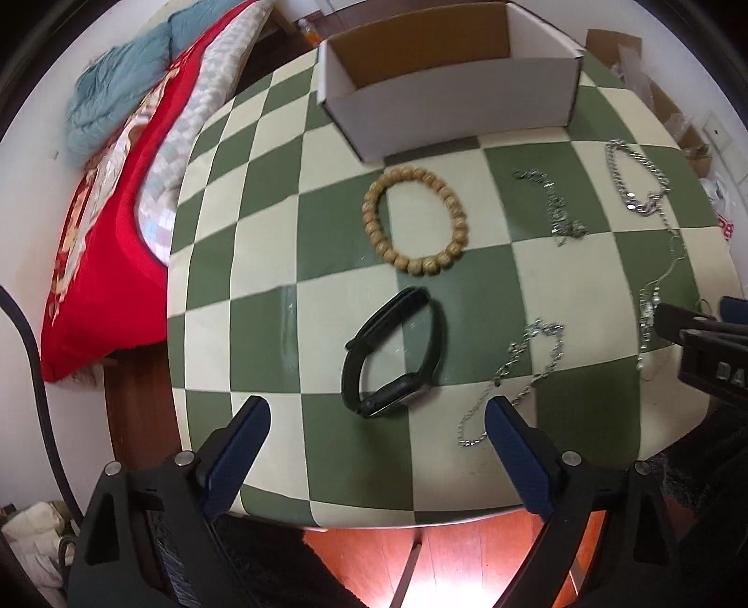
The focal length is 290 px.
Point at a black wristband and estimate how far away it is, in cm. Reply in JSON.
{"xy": [411, 298], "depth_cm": 16.4}
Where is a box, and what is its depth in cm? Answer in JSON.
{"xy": [409, 81], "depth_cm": 13.0}
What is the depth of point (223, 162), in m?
0.285
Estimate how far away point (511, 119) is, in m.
0.158
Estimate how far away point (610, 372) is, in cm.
12.7
